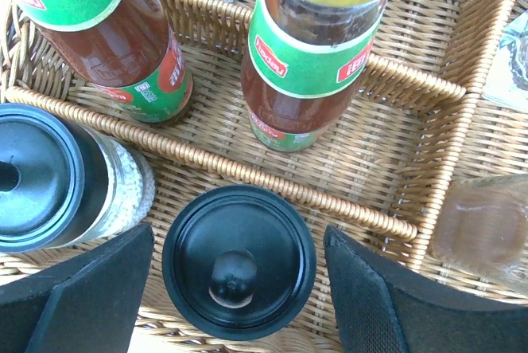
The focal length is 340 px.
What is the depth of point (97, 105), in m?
0.253
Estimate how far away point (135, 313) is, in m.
0.129
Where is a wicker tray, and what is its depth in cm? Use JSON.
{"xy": [364, 183], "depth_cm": 24.4}
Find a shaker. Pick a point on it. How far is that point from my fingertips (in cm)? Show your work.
Where the fingertips would meet: pixel (234, 234), depth: about 14.9 cm
Shaker: pixel (39, 185), depth: about 13.6 cm
Ahead = object depth - fingertip depth = 13.6 - 14.9 = -1.3 cm
Right of the fingertips: about -7.8 cm
Down from the fingertips: about -2.1 cm
Total distance = sqrt(ahead^2 + right^2 + down^2) = sqrt((-1.3)^2 + (-7.8)^2 + (-2.1)^2) = 8.2 cm
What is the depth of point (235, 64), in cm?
25.2
